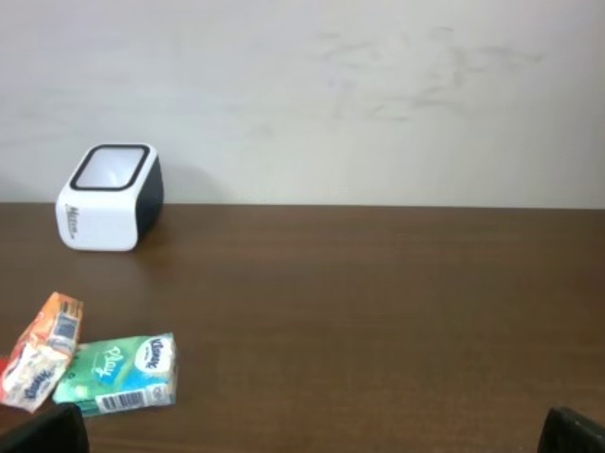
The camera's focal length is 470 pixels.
How far is the packet at 120,377 from me, looking through this camera? Roughly is fine.

approximately 0.31 m

Determine the length of the packet at 120,377. Roughly is fine.

approximately 0.07 m

